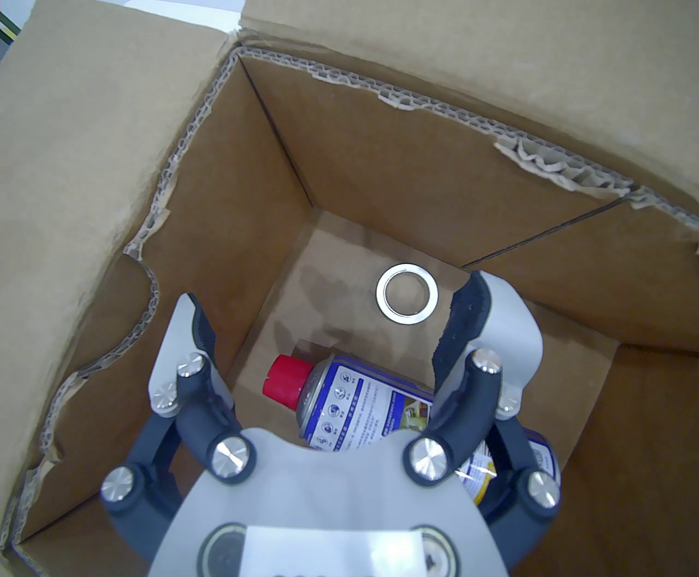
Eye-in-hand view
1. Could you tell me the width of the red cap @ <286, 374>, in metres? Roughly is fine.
About 0.03 metres across.
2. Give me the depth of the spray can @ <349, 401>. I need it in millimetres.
159 millimetres or so.
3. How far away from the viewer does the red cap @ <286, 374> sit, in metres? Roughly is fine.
0.18 metres from the camera.
